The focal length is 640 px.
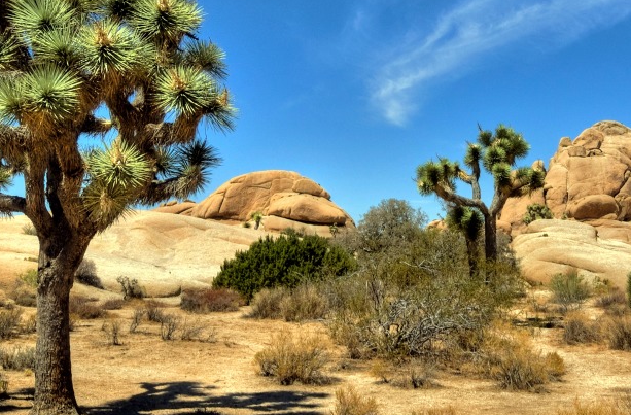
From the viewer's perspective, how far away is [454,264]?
15.4 meters

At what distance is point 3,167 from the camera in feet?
43.5

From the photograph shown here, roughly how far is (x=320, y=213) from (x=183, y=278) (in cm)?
2486

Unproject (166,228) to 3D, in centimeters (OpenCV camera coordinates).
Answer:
(-855, 116, 3626)

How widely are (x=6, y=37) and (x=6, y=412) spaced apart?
5.51 meters

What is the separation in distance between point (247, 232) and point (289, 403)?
29.2 metres

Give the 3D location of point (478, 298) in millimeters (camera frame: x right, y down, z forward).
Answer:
(3379, 1872, 13653)

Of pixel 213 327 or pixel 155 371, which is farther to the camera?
pixel 213 327

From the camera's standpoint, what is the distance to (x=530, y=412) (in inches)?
371

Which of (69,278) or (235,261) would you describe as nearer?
(69,278)

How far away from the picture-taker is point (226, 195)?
56.5m

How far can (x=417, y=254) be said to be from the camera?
1694 centimetres

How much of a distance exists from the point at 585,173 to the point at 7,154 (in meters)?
57.7

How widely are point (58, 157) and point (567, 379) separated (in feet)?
30.7

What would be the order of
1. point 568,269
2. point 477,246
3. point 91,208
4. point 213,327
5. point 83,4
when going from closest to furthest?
1. point 91,208
2. point 83,4
3. point 213,327
4. point 477,246
5. point 568,269

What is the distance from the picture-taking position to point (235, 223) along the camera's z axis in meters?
55.9

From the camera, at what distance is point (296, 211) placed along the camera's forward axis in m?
52.6

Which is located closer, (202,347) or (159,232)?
(202,347)

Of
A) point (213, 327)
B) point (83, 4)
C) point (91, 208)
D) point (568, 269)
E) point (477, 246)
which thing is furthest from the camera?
point (568, 269)

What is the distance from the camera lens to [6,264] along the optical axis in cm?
2559

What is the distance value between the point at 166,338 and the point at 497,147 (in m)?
13.1

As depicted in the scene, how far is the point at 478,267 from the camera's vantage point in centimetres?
1687

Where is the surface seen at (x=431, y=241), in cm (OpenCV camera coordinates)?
(406, 117, 2275)
